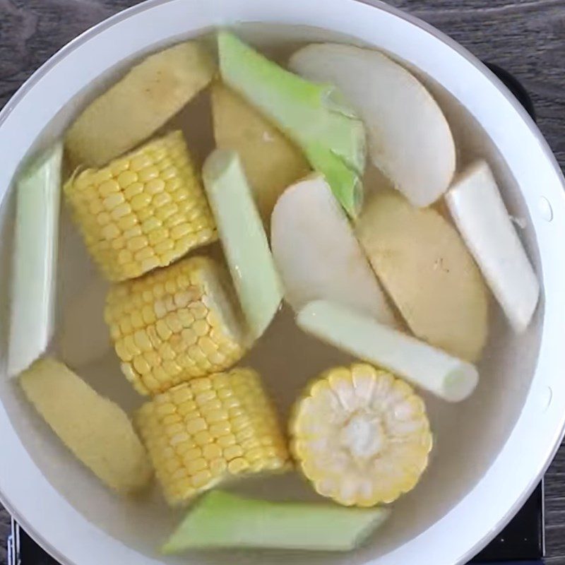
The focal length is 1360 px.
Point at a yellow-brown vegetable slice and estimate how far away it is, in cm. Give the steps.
Pixel: (426, 274)
Edge pixels: (375, 196), (479, 356)
Span in pixels = √((479 - 375)² + (356 - 196)²) = 191 px
True span ≈ 6.8 cm
Depth = focal length × true span / span in pixels = 1360 × 6.8 / 191 = 48.4 cm
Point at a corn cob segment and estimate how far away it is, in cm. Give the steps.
Pixel: (211, 433)
Edge pixels: (149, 451), (275, 414)
Span in pixels = √((275 - 149)² + (451 - 414)²) = 131 px
True span ≈ 4.5 cm
Depth = focal length × true span / span in pixels = 1360 × 4.5 / 131 = 46.7 cm
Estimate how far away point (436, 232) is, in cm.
48.2
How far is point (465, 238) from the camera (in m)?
0.483
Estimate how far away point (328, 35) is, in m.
0.477
